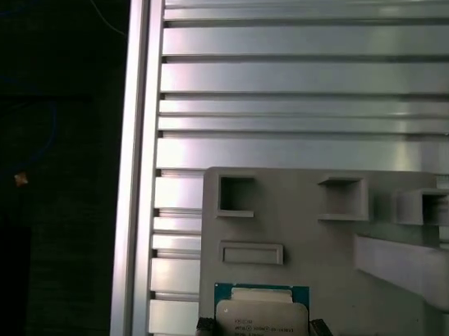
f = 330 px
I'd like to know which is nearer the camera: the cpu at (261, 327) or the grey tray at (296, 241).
the cpu
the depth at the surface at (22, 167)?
116.5 centimeters
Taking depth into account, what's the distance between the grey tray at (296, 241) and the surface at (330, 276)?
4.3 centimeters
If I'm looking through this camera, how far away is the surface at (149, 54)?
33.8 centimeters
